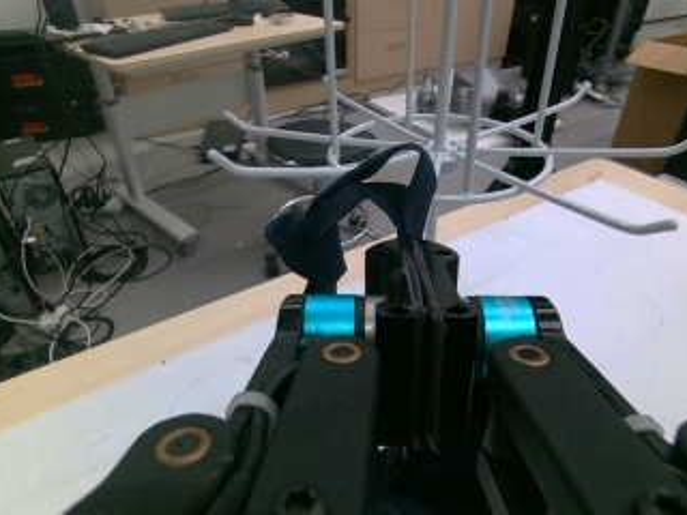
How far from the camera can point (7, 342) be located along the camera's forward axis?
1.273 m

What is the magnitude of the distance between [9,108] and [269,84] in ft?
4.070

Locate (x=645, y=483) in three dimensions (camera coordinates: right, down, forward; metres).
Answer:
(0.032, 0.024, 0.047)

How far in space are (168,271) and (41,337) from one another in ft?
1.329

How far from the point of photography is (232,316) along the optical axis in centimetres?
44.5

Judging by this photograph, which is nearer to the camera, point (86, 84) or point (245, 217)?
point (245, 217)

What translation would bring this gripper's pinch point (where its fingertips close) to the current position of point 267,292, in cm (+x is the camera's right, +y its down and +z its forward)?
(-9.1, 2.8, 36.2)

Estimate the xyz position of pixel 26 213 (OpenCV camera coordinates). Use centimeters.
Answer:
(-93.6, -13.0, 141.0)

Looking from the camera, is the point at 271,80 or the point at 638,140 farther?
the point at 271,80

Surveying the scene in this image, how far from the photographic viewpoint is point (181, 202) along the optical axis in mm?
1929

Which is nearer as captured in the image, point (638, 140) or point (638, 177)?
point (638, 177)

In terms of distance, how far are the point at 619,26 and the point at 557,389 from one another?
12.771ft

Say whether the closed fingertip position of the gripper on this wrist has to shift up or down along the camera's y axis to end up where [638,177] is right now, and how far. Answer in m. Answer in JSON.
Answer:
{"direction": "up", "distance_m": 0.126}

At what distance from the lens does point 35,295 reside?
1.332m

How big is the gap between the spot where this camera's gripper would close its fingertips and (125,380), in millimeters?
325

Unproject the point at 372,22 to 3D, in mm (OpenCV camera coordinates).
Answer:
(169, -1365, 2692)

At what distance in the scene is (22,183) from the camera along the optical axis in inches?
53.97

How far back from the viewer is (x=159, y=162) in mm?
2241

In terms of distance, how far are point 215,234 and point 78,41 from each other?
2.355ft

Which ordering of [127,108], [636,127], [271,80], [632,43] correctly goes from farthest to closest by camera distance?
[632,43] → [271,80] → [636,127] → [127,108]

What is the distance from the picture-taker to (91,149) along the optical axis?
91.68 inches

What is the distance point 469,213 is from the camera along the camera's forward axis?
571 mm

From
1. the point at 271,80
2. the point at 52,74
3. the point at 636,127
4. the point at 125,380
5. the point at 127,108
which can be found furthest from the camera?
the point at 271,80

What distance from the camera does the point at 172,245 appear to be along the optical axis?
5.519ft

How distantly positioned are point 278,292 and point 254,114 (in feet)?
5.354

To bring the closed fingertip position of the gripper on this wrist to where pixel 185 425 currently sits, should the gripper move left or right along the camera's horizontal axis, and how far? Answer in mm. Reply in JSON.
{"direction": "left", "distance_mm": 35}

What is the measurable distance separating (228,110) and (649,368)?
6.074 ft
